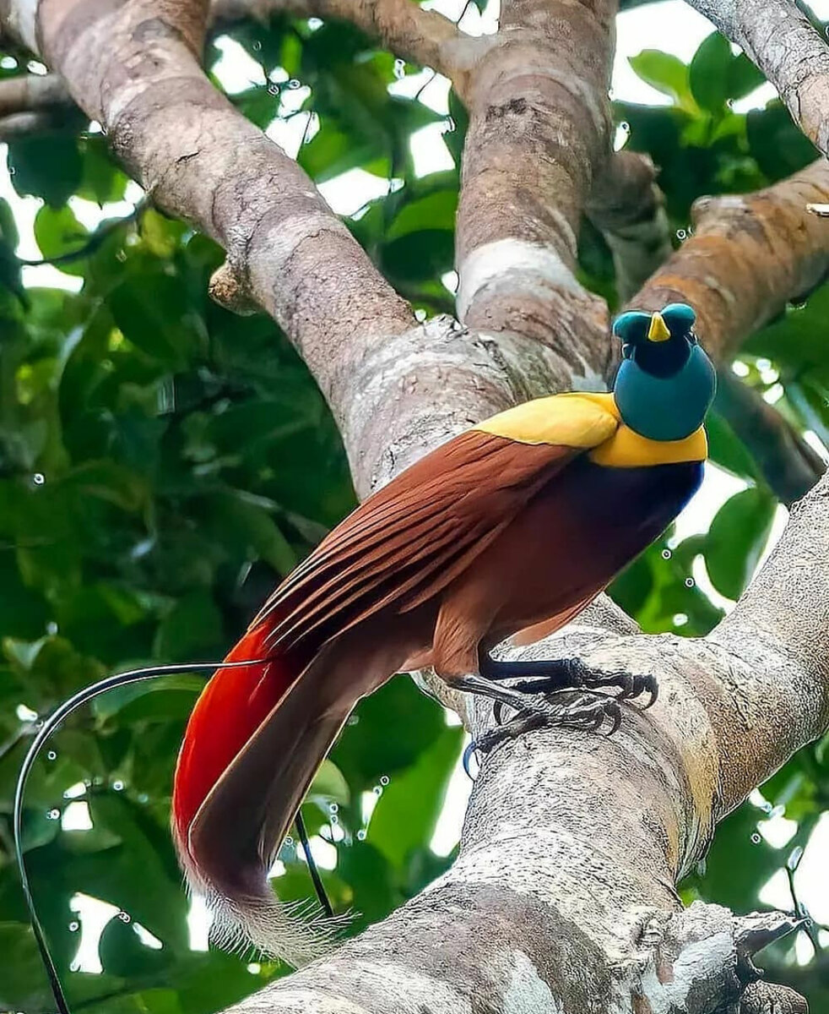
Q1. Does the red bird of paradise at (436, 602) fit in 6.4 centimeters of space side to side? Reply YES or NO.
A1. NO.

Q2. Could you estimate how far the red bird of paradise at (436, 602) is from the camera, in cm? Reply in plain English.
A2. The red bird of paradise at (436, 602) is at a depth of 86.4 centimeters.

